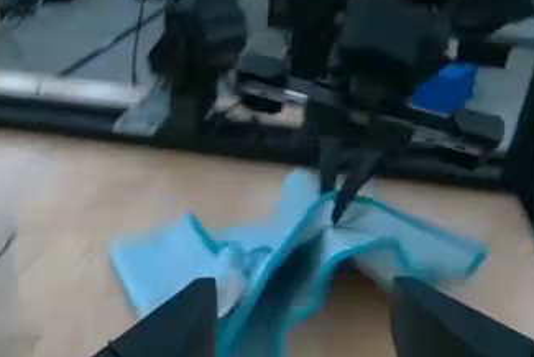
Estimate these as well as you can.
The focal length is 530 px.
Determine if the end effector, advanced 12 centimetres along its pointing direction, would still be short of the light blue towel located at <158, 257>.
Yes.

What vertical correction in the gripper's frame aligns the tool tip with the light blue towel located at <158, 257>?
Go 12.4 centimetres down.

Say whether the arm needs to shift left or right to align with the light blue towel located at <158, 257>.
That's left.

